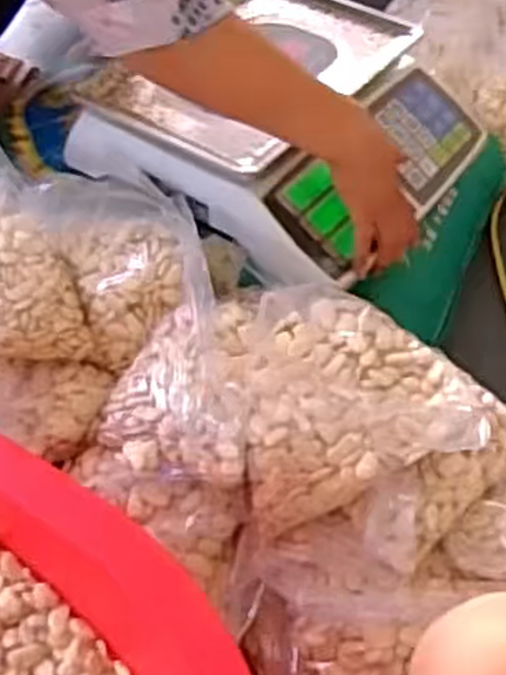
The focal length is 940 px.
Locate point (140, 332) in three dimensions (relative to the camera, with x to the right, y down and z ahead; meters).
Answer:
(-0.099, -0.007, 0.850)

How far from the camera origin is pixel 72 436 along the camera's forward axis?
811mm

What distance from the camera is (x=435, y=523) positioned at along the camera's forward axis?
721 mm

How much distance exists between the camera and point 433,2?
128.0 centimetres

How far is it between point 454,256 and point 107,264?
39.2 centimetres

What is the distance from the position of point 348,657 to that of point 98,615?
0.629 ft

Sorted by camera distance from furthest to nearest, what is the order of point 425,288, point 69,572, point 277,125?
point 425,288, point 277,125, point 69,572

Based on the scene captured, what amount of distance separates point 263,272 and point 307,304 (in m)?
0.13

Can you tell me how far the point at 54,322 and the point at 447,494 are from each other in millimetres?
357

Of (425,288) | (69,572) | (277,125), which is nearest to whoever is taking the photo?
(69,572)

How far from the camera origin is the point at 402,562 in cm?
71.6

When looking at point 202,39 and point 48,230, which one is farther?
point 48,230

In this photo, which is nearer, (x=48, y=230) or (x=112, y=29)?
(x=112, y=29)

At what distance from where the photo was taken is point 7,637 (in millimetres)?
700

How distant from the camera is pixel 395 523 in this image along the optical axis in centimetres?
70.9

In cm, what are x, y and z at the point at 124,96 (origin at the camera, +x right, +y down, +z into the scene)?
(-13.0, -24.5, 94.5)

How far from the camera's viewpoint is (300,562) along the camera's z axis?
73.2 centimetres

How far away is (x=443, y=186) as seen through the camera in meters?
0.99

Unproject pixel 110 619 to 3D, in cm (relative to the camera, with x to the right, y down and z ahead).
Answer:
(-9.7, 19.2, 68.6)

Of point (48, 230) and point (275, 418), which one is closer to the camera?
point (275, 418)

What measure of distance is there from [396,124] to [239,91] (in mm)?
253

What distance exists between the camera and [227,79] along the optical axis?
78.4 cm

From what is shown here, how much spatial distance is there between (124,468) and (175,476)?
4.0 centimetres
